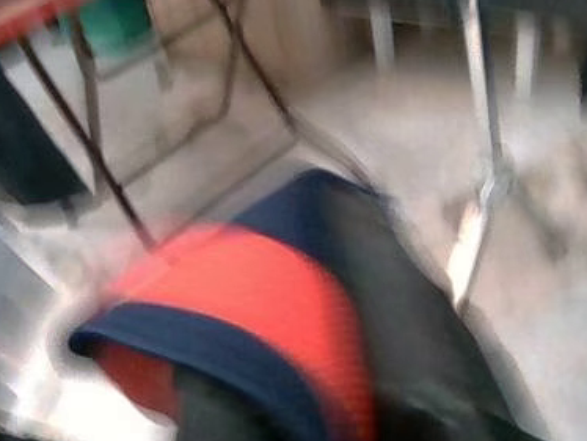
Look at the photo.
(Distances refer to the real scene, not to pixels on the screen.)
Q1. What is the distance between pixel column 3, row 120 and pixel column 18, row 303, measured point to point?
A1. 48.4 centimeters

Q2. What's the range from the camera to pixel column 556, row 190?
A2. 121.3 centimeters

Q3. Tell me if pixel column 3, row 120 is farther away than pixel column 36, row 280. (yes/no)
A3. Yes

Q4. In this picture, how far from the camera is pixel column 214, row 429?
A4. 6.9 centimeters

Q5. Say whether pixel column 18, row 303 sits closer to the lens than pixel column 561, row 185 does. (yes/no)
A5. Yes

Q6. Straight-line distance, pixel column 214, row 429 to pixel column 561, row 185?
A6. 126.7 centimeters

